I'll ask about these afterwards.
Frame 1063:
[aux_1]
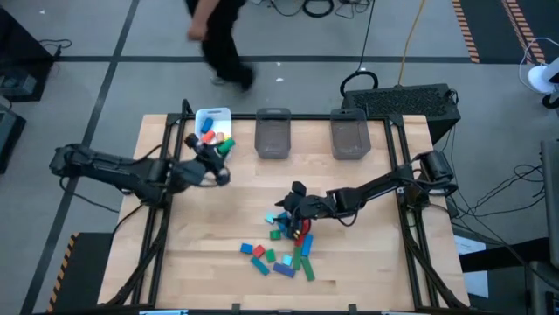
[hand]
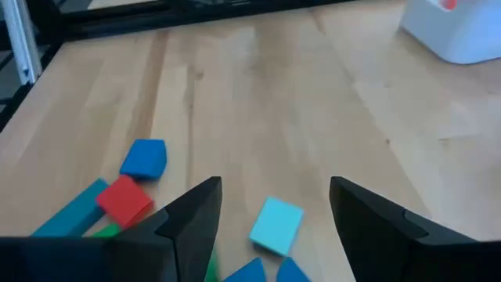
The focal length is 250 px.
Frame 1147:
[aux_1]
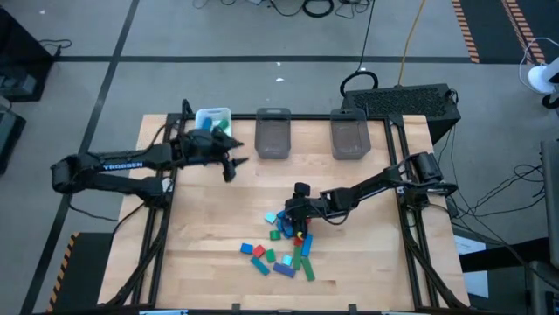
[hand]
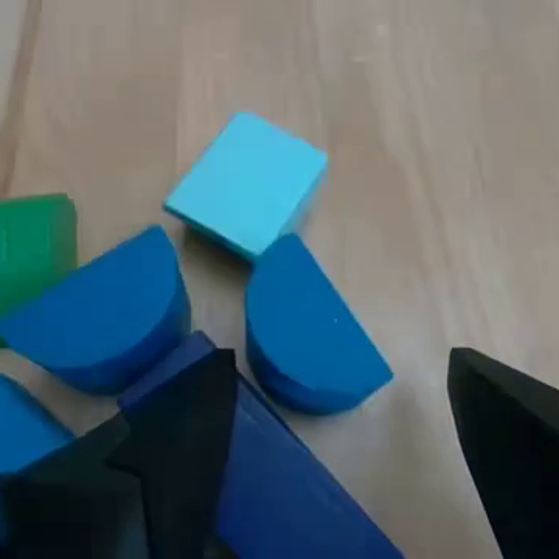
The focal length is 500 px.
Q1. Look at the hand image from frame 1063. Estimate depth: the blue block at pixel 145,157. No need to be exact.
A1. The depth is 23 centimeters.

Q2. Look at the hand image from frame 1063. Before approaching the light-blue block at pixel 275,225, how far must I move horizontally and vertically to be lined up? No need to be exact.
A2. Approximately 1 centimeter right and 7 centimeters down.

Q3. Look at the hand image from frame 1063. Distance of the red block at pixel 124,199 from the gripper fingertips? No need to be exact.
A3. Looks like 15 centimeters.

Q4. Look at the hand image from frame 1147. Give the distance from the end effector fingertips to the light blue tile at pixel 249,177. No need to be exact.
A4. 6 centimeters.

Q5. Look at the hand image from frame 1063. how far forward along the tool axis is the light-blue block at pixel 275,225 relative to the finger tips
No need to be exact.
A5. About 6 centimeters, forward only.

